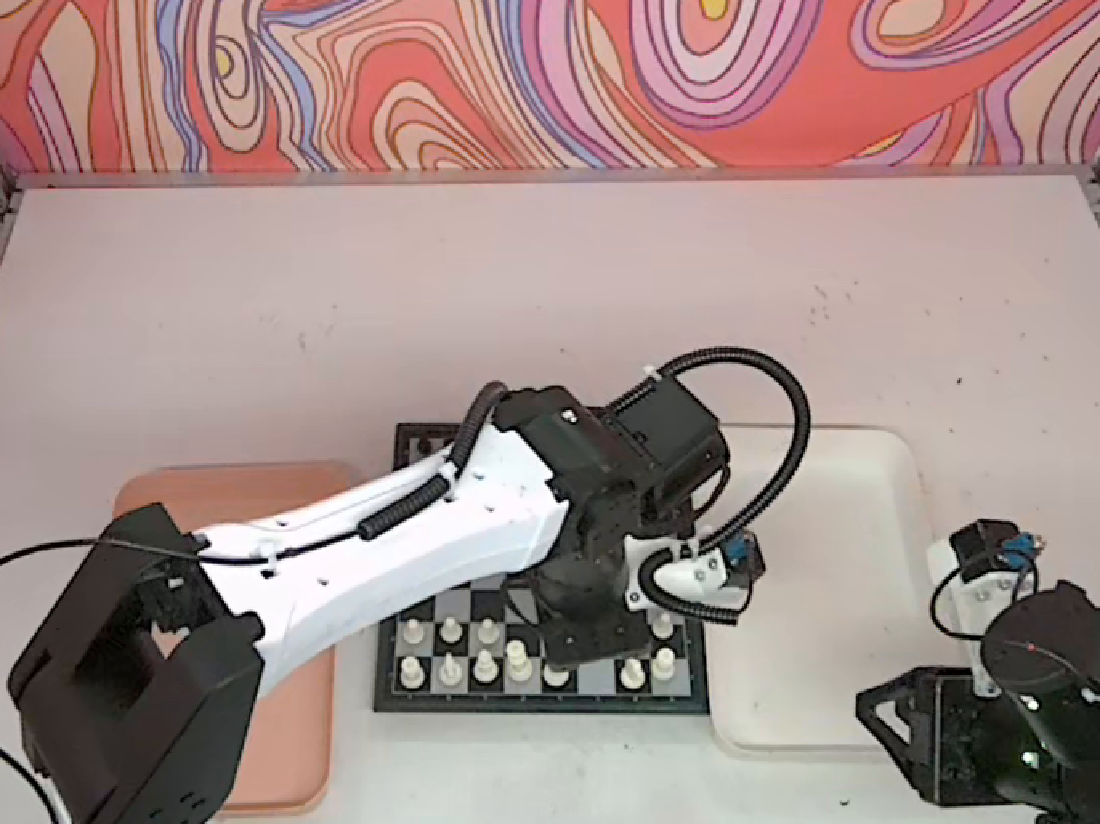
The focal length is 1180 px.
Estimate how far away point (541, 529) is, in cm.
57.4
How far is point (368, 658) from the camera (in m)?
0.894
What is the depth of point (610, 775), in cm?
85.5
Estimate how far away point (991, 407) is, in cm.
106.7
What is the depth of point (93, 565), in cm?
49.0
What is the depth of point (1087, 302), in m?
1.148
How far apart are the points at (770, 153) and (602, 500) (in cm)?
75.2
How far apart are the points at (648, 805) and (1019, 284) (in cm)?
63.1
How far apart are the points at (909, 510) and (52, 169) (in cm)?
92.8
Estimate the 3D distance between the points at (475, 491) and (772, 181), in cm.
77.6
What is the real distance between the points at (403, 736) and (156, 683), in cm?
44.5
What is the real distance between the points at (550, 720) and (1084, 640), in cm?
45.3
